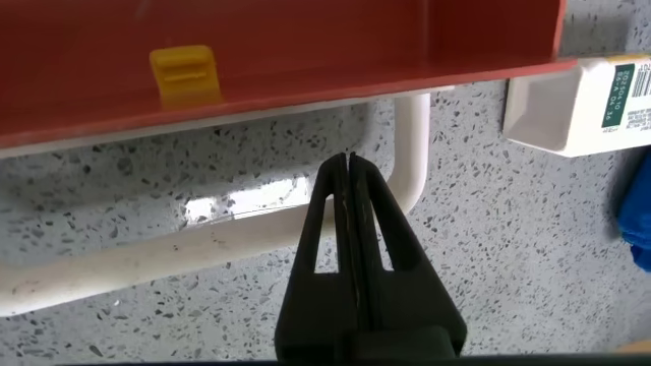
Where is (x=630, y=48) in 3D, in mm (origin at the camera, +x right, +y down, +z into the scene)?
(171, -73, 179)

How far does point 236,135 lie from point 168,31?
0.145 ft

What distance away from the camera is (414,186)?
14.7cm

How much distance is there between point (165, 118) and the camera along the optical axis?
78 mm

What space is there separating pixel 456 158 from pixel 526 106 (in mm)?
39

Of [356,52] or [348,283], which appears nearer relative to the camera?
[348,283]

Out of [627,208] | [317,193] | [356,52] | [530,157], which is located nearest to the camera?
[317,193]

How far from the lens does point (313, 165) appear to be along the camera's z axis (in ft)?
0.490

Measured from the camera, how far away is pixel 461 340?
0.222 feet

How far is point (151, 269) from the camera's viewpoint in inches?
4.63

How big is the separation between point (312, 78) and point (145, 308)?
128mm

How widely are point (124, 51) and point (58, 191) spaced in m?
0.059

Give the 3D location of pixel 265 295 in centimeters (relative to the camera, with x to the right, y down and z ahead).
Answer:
(-2.7, 5.8, 16.7)

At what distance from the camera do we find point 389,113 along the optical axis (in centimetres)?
15.1

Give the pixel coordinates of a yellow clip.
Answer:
(183,73)

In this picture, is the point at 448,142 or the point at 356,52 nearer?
the point at 356,52

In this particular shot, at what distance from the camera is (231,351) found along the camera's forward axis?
17.2 cm

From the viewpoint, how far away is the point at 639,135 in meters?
0.144
